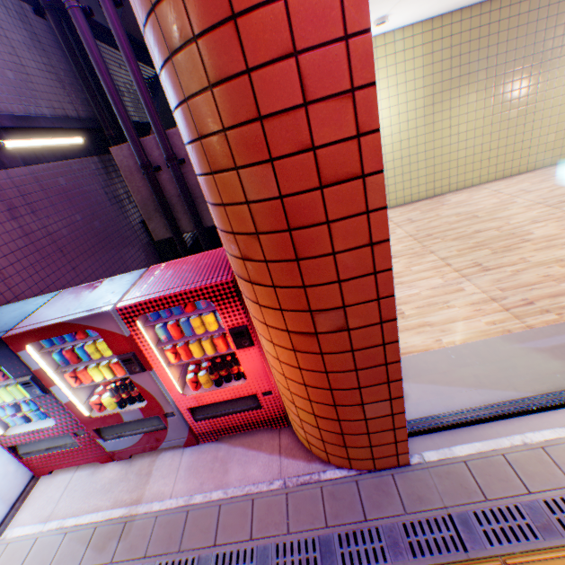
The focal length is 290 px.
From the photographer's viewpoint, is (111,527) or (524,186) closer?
(111,527)

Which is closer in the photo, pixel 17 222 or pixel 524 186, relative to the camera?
pixel 17 222

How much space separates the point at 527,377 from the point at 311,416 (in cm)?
256

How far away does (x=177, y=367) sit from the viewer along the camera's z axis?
10.7 feet

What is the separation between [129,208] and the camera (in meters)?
7.75

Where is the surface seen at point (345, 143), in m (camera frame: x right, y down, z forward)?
(0.31, -0.69, 1.43)

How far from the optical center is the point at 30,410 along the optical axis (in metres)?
3.40

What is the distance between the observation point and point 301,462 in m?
3.05

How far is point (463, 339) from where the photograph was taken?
3911 millimetres

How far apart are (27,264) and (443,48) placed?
10239mm

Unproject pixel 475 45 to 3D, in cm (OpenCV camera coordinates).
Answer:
(490, -600, 730)

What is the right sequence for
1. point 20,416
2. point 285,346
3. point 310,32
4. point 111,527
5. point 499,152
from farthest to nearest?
point 499,152 → point 20,416 → point 111,527 → point 285,346 → point 310,32

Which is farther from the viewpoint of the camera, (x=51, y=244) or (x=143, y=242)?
(x=143, y=242)

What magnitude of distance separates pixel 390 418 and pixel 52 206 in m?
6.36

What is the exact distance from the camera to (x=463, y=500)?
7.95 ft

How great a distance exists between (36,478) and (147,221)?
489cm

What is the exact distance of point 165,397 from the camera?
311 cm

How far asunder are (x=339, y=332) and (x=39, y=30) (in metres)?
8.80

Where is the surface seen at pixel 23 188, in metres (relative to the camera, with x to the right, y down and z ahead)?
(-4.28, -1.56, 4.77)

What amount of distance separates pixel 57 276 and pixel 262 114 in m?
5.27

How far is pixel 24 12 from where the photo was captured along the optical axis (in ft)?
18.9

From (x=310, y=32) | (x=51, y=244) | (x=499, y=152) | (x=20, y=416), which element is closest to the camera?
(x=310, y=32)

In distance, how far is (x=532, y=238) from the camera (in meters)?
5.62
